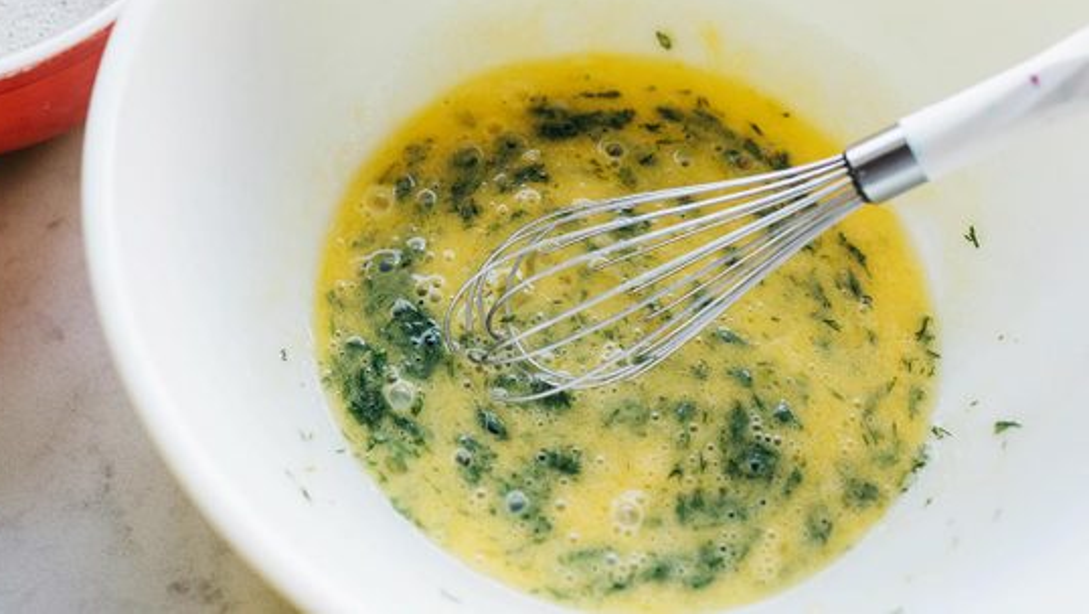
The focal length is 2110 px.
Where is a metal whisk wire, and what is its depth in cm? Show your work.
Location: (654, 290)
Edge pixels: (452, 343), (853, 185)
Size in pixels = sqrt((853 - 452)**2 + (343 - 185)**2) = 431 px
Actual size ~ 11.5 cm
Distance from the camera = focal length * actual size / size in pixels = 2110 * 11.5 / 431 = 56.3 cm
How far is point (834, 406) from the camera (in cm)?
55.0
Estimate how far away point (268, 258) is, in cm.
54.6
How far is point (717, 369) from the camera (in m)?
0.557
